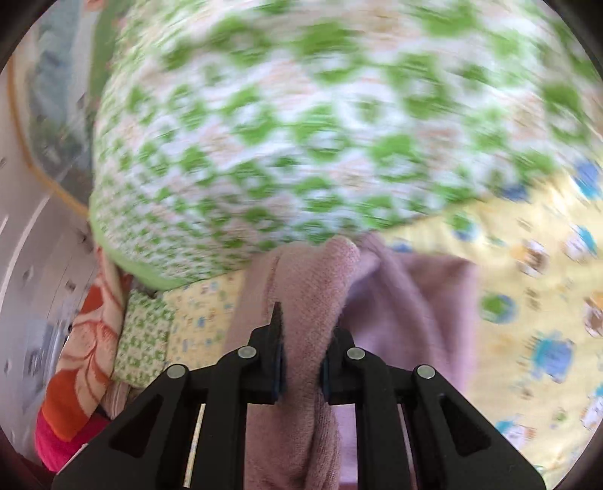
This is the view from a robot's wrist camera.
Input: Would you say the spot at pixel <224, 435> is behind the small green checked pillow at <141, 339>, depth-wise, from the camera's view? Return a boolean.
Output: false
